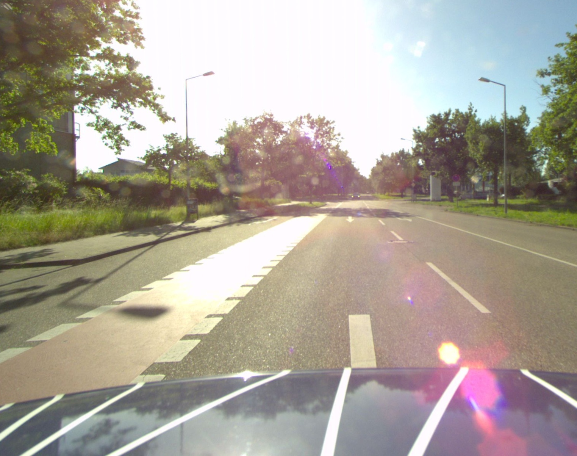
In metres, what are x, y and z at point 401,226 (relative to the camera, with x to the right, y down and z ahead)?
(5.47, -0.07, 15.76)

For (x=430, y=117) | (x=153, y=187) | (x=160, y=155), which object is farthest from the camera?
(x=430, y=117)

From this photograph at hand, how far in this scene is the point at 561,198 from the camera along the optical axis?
29.7 meters

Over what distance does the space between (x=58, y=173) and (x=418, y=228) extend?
978 inches

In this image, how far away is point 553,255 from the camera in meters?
8.08

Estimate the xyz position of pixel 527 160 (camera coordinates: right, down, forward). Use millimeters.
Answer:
(29372, -8081, 37232)

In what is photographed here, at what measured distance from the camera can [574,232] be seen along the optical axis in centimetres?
1244

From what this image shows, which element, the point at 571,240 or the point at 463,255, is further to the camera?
the point at 571,240

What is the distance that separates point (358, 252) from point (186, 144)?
15.1 meters

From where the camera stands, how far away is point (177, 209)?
25.0 meters

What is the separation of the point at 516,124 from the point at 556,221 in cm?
1529

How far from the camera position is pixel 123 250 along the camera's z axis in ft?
38.4

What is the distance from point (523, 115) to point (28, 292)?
28.7 metres

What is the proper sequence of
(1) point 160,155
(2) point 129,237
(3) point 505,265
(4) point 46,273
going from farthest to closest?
1. (1) point 160,155
2. (2) point 129,237
3. (4) point 46,273
4. (3) point 505,265

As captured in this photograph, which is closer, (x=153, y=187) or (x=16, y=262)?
(x=16, y=262)

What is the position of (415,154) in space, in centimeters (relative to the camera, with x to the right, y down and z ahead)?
(1408, -803, 3537)

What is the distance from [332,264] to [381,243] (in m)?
3.35

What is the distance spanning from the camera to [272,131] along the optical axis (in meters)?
43.7

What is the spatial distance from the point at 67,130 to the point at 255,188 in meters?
40.2

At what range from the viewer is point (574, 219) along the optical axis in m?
14.1

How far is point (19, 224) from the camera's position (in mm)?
13338

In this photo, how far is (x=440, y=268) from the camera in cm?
698

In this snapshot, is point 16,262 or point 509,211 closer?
point 16,262
